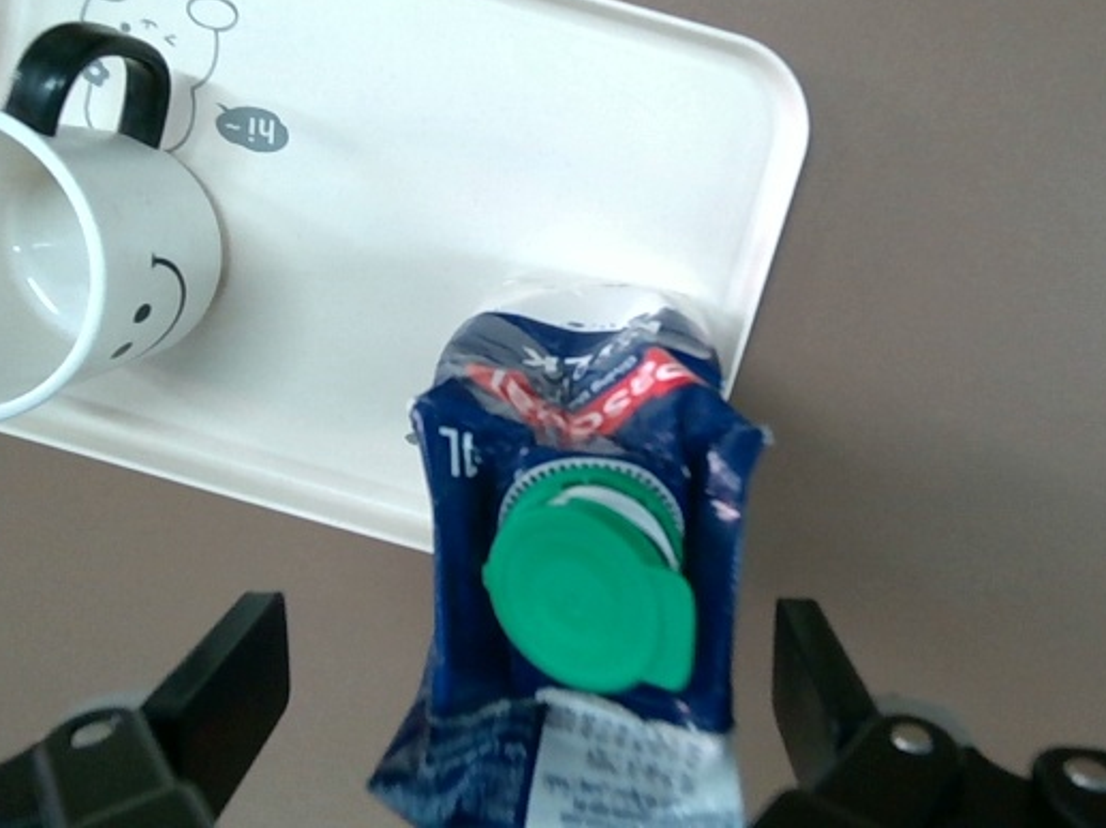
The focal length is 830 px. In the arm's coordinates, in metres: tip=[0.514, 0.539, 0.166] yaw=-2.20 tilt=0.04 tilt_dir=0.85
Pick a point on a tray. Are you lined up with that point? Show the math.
Tray: pixel (420, 127)
Spot straight below the gripper: (539, 619)
Gap right in the picture ~ -0.059 m
Gap up in the picture ~ 0.115 m
Picture right, in the arm's axes = (cos(yaw), sin(yaw)) = (cos(-2.20), sin(-2.20)) = (-0.589, -0.808)
Picture up, in the arm's axes = (-sin(yaw), cos(yaw)) = (0.808, -0.589)
Move = gap right * picture right + gap up * picture up = -0.059 * (-0.589, -0.808) + 0.115 * (0.808, -0.589) = (0.128, -0.020) m
Target = tip + move = (0.514, 0.539) + (0.128, -0.020) = (0.642, 0.519) m
Distance to move = sqrt(0.128**2 + (-0.020)**2) = 0.130 m
Lined up (within 0.02 m)? 0.130 >= 0.02, so no
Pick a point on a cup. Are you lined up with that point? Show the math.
Cup: pixel (63, 251)
Spot straight below the gripper: (539, 619)
Gap right in the picture ~ -0.186 m
Gap up in the picture ~ 0.070 m
Picture right, in the arm's axes = (cos(yaw), sin(yaw)) = (cos(-2.20), sin(-2.20)) = (-0.589, -0.808)
Picture up, in the arm's axes = (-sin(yaw), cos(yaw)) = (0.808, -0.589)
Move = gap right * picture right + gap up * picture up = -0.186 * (-0.589, -0.808) + 0.070 * (0.808, -0.589) = (0.166, 0.109) m
Target = tip + move = (0.514, 0.539) + (0.166, 0.109) = (0.680, 0.648) m
Distance to move = sqrt(0.166**2 + 0.109**2) = 0.199 m
Lined up (within 0.02 m)? 0.199 >= 0.02, so no
